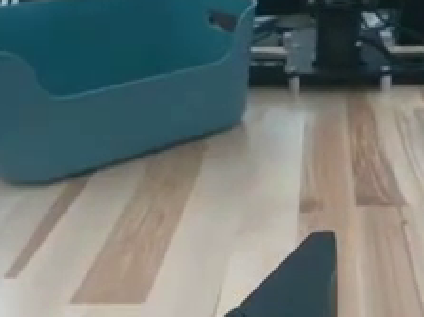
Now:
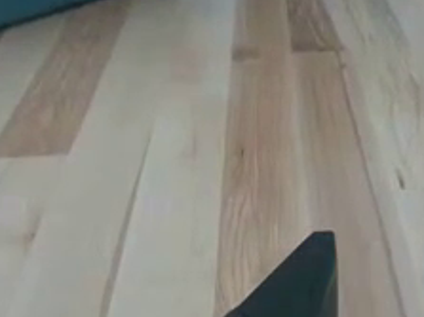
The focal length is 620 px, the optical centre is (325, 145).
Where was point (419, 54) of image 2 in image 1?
out of view
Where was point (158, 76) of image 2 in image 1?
[230, 226]
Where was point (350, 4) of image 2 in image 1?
[411, 157]
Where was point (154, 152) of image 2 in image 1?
[225, 306]
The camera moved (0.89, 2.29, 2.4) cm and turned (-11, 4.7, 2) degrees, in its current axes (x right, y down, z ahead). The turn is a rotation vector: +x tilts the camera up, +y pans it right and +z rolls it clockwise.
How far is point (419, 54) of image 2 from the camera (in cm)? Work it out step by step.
Same point in image 1: out of view, so can't triangulate
Depth by eye: about 45.3 cm
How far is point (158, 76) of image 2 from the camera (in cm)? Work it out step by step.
Same point in image 1: (230, 226)
Lens distortion: small
Without the rotation = (230, 226) rotated by (11, -4.7, -2) degrees = (179, 111)
Parallax in y = 111 - 76 = 35 px
Pixels from centre = 111 - 145 = -34 px
Depth = (focal length * move down - pixels from centre * move ahead) / parallax = (620 * 2.29 - (-34) * 2.4) / 35 = (1419.8 - (-81.6)) / 35 = 1501.4 / 35 = 42.9 cm
